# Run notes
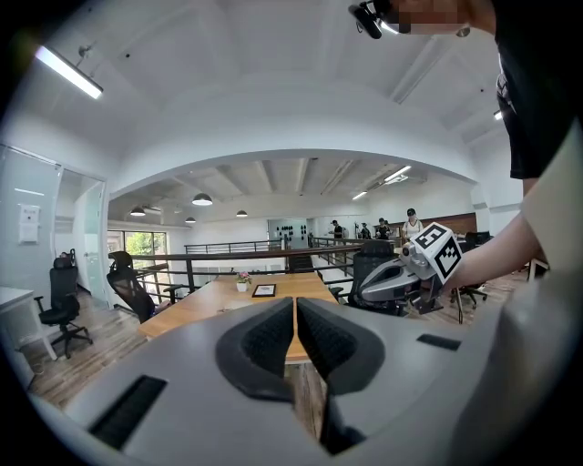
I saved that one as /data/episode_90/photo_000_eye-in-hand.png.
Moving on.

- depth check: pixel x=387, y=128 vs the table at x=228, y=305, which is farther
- Pixel x=387, y=128
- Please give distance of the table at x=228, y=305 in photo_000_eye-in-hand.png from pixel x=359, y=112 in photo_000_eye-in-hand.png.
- 2.68 metres
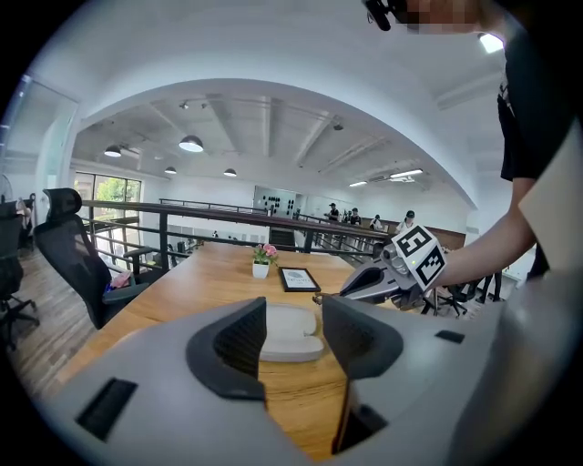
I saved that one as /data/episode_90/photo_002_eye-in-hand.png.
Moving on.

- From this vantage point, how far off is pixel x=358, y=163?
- 4.77 metres
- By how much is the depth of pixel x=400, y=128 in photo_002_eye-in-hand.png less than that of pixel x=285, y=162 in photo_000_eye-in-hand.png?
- 3.32 metres
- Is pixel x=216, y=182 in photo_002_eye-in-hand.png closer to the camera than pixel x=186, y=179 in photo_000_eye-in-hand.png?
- No
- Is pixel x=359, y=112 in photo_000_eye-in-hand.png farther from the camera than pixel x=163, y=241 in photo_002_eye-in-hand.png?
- Yes
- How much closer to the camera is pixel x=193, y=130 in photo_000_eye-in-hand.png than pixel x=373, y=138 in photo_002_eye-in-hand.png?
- 1.57 metres
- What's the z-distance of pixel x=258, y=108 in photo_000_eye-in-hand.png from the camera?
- 1.47 metres
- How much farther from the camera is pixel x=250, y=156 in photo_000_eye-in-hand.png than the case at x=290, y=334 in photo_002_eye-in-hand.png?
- 1.25 metres
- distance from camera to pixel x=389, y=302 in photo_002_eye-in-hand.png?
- 0.49 metres
